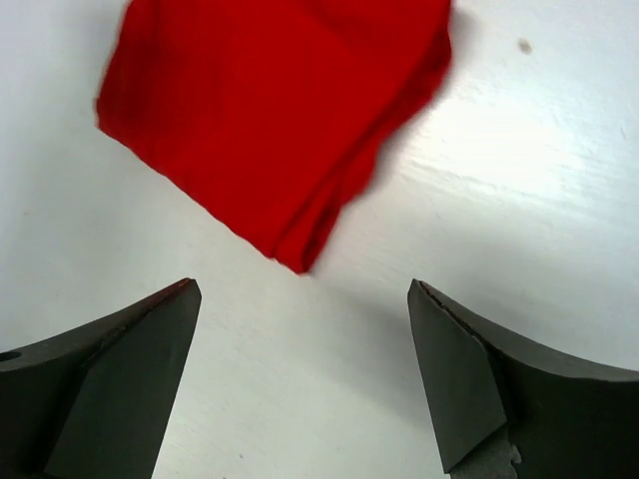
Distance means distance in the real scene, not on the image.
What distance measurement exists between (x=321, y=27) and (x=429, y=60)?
0.09 m

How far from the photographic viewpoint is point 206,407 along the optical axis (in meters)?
0.37

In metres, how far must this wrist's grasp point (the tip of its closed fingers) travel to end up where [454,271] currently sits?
0.15

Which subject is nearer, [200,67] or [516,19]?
[516,19]

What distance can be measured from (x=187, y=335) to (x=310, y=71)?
0.21 m

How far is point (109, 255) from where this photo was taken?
40.7cm

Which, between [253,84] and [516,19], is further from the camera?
[253,84]

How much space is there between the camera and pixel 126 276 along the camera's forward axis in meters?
0.40

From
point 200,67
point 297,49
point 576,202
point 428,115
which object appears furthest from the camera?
point 200,67

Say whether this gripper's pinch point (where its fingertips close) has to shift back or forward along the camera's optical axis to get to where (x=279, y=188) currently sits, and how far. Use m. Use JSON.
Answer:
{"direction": "forward", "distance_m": 0.136}

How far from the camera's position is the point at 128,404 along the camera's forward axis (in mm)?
95

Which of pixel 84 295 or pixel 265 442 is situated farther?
pixel 84 295

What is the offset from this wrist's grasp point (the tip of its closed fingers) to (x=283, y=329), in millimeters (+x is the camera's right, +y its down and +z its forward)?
(-24, 53, 175)

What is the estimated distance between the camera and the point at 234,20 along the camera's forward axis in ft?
1.01

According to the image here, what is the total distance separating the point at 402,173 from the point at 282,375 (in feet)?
0.63

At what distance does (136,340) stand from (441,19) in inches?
8.77

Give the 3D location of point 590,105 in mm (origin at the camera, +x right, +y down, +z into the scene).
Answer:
(156, -81, 222)

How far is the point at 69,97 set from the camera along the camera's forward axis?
1.342 feet

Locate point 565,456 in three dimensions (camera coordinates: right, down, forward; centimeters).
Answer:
(3.8, 3.3, 6.0)

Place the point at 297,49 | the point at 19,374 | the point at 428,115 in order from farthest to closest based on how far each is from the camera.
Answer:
the point at 297,49 → the point at 428,115 → the point at 19,374

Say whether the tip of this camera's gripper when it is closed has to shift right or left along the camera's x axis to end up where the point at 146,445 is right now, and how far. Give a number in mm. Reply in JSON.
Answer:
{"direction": "left", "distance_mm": 41}

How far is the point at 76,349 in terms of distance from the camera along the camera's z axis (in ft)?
0.26

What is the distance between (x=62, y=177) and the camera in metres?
0.43

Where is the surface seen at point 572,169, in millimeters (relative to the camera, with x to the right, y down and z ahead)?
(149, -45, 229)

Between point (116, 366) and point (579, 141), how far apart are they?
0.26 m

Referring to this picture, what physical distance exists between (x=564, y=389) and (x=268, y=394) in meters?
0.31

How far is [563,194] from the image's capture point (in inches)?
9.13
